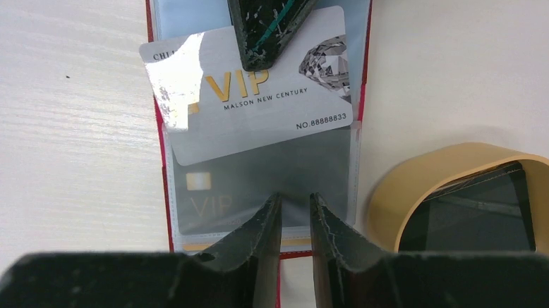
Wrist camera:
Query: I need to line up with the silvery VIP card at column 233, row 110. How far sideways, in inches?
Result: 1.1 left
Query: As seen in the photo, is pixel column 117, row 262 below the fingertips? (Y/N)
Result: Y.
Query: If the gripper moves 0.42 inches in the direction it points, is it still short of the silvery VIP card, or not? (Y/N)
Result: Y.
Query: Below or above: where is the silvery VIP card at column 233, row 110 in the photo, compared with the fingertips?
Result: Above.
